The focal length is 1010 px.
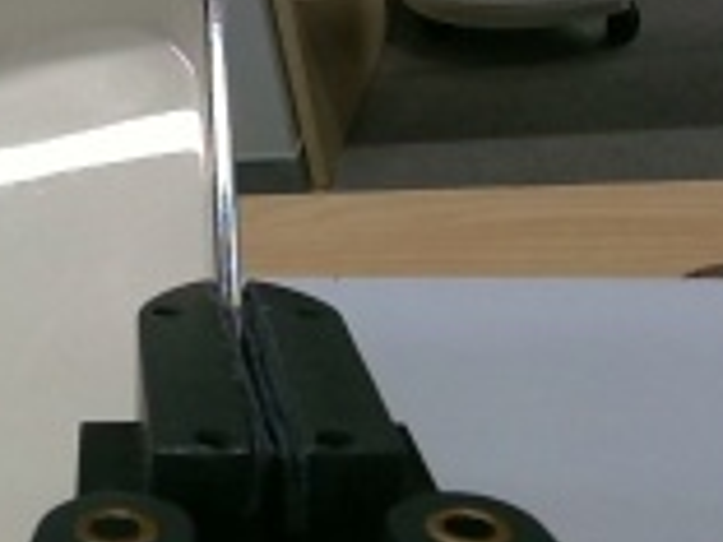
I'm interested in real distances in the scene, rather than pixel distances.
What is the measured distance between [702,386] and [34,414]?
0.269 meters

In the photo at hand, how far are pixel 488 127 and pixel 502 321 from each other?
4.402ft

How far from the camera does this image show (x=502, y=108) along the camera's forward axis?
173.5 centimetres

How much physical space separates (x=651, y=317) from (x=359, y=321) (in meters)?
0.102

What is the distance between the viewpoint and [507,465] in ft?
1.082

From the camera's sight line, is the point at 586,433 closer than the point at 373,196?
Yes

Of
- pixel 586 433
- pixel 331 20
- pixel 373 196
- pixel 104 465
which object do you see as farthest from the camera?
pixel 331 20

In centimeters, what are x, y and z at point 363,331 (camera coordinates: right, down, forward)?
(-0.1, 2.3, 39.4)

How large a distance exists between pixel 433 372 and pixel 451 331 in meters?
0.024

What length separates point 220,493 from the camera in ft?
0.226

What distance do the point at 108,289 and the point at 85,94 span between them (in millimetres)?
38

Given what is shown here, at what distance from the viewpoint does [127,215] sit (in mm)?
134

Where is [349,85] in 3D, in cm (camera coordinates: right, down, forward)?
(-2.7, -31.2, 174.1)

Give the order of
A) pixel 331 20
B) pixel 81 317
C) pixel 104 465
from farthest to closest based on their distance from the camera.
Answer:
pixel 331 20
pixel 81 317
pixel 104 465

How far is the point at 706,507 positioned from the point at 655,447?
0.026m

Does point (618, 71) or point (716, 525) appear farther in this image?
point (618, 71)

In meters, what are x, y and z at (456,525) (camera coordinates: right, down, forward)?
(0.006, 0.018, 0.072)

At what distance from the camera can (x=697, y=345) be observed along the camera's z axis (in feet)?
1.192

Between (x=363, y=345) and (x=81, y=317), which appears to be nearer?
(x=81, y=317)

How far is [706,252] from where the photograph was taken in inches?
16.96

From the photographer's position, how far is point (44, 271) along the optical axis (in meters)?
0.134

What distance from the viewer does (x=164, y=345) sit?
8.2cm

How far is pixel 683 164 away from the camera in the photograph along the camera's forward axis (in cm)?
152.6
